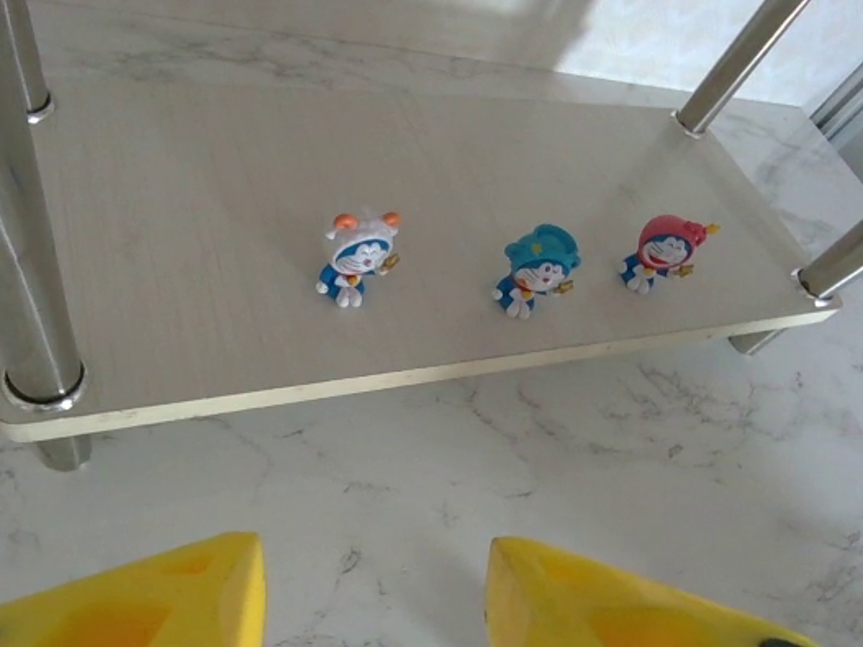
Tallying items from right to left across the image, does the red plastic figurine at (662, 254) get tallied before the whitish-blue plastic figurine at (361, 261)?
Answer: Yes
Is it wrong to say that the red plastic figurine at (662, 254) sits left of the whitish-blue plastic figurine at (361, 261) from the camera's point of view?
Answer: Yes
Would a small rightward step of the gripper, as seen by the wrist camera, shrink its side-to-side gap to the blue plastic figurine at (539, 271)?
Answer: Yes
